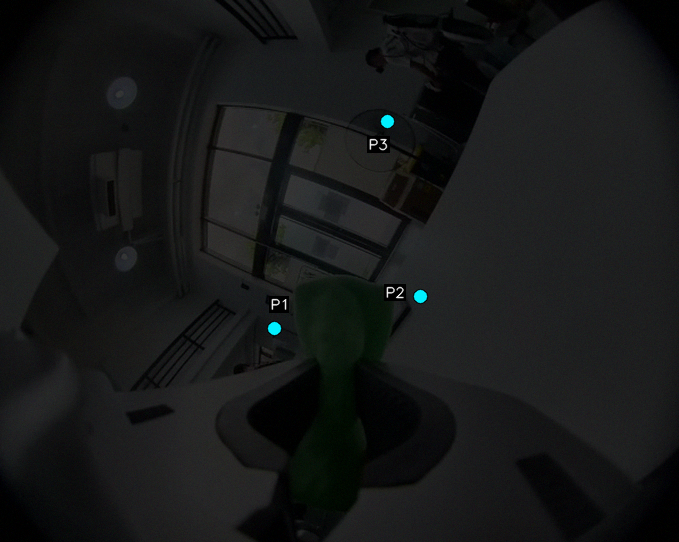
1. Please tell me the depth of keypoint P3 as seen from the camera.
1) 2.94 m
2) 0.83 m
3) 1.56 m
3) 1.56 m
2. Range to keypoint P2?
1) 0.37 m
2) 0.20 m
1) 0.37 m
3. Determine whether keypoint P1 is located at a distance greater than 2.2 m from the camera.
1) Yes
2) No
1) Yes
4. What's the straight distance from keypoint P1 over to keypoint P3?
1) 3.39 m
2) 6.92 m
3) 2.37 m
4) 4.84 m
4) 4.84 m
